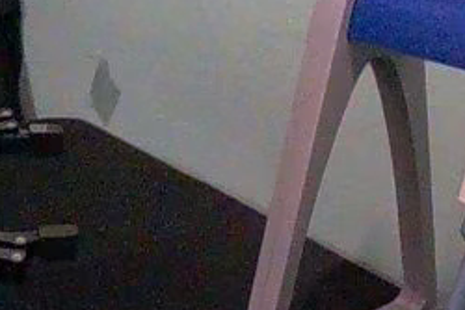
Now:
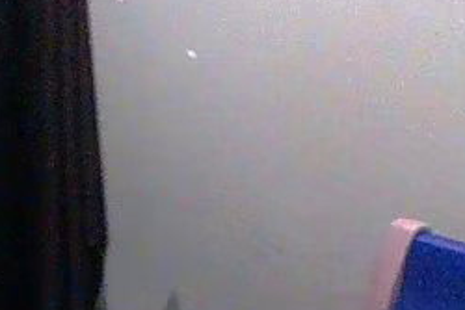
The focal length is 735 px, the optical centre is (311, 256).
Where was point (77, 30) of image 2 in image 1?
out of view
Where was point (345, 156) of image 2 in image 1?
out of view
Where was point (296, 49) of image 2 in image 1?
out of view
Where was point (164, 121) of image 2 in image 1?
out of view
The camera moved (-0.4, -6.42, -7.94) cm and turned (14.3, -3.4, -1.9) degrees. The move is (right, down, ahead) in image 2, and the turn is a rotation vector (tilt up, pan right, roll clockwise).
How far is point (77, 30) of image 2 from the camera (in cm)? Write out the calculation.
In image 1: out of view, so can't triangulate
Depth ≈ 101.0 cm
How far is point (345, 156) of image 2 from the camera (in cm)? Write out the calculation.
In image 1: out of view, so can't triangulate
Depth ≈ 64.6 cm
